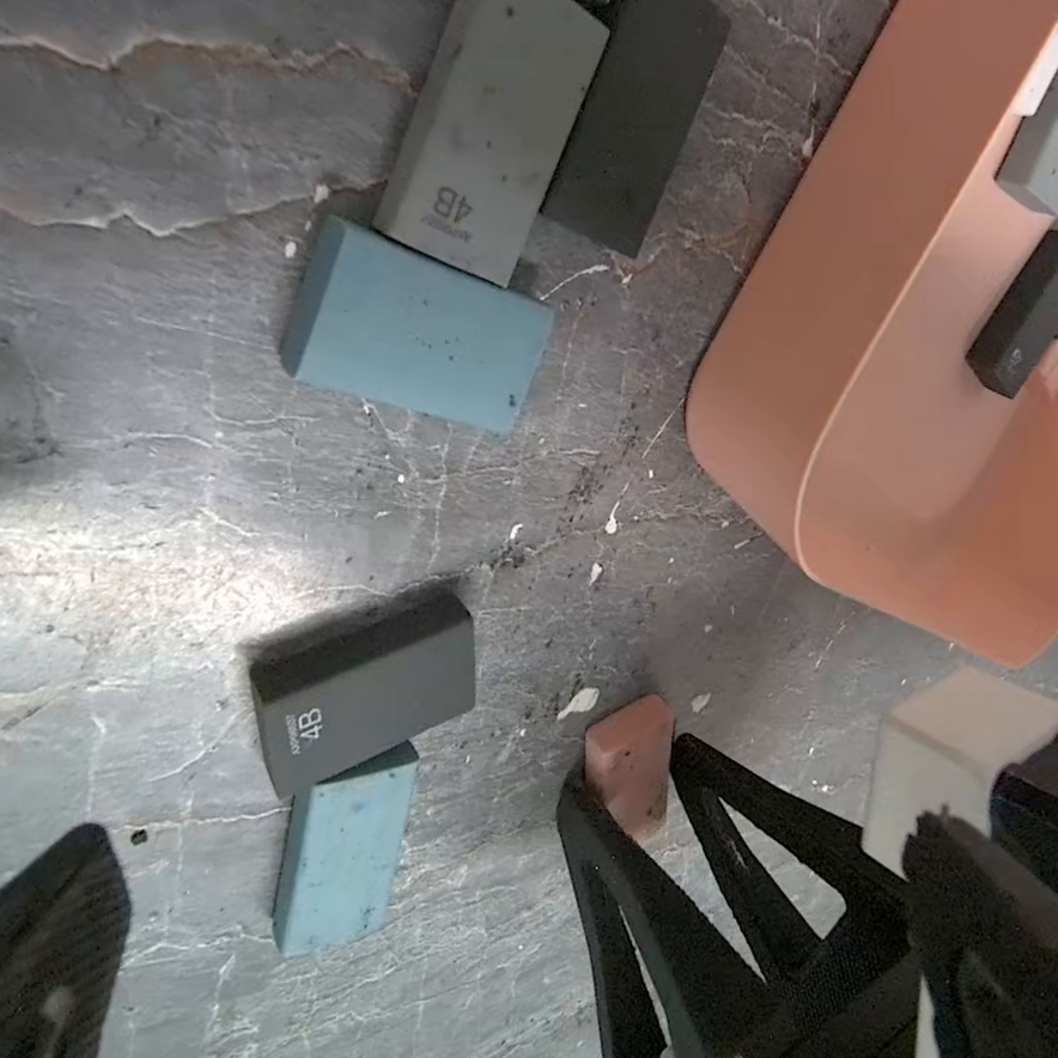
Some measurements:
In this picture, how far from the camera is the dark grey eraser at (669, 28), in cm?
14.1 centimeters
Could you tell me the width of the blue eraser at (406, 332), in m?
0.024 meters
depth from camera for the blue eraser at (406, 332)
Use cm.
13.4 centimeters
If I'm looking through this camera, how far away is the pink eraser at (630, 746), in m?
0.216 meters
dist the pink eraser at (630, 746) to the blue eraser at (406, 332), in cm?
13.5 centimeters
